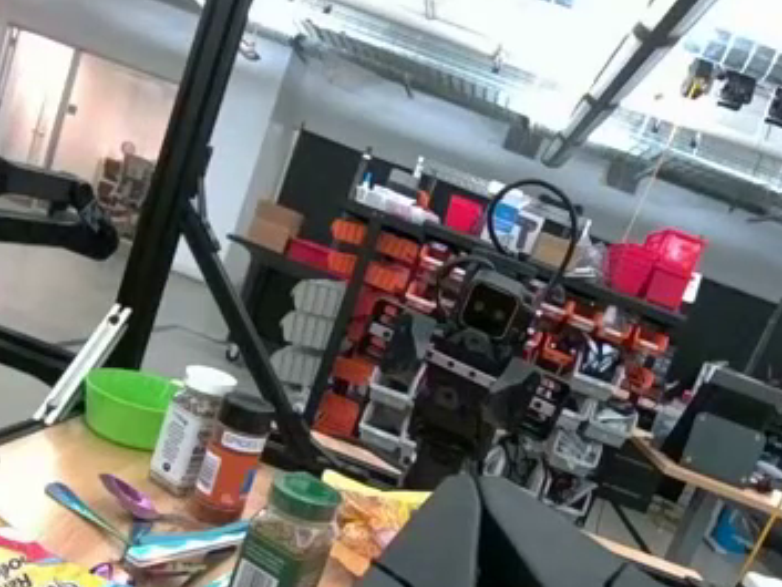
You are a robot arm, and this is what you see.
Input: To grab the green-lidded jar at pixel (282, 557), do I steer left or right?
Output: Left.
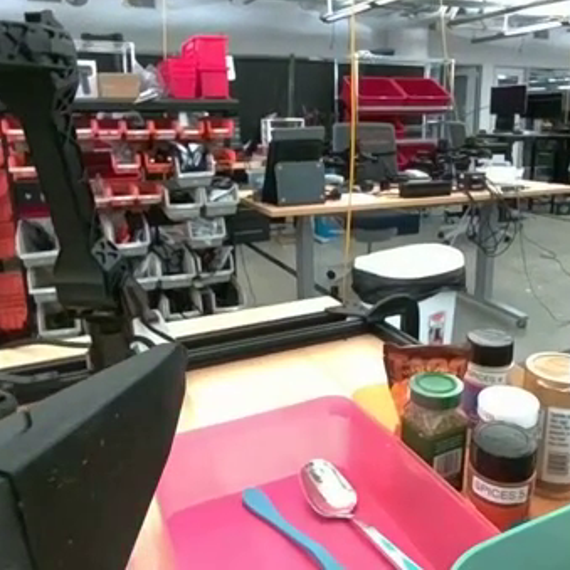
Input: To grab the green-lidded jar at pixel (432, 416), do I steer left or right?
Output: Right.
